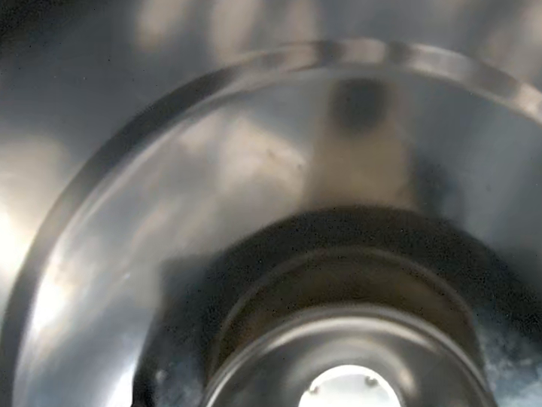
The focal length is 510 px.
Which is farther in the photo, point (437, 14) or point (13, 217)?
point (13, 217)

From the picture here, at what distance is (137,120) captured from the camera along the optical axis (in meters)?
0.12

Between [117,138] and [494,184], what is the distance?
8.1 cm

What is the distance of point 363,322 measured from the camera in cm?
9.1

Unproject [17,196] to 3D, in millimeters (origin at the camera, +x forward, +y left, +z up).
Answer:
(122, 51, 2)

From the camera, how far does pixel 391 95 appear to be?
104 mm

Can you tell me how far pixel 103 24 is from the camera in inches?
4.44

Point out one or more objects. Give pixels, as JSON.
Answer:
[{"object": "lid", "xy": [223, 19]}]

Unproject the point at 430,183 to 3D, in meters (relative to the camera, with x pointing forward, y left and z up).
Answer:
(0.105, -0.035, 0.004)

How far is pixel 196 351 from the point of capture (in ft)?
0.39

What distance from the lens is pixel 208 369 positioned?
4.60 inches

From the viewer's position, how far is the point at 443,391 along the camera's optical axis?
3.63 inches

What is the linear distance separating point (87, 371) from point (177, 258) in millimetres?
30

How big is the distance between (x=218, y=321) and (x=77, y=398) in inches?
1.36

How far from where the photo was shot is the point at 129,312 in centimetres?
12.1

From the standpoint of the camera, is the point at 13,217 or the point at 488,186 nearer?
the point at 488,186

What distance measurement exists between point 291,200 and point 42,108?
0.06 meters
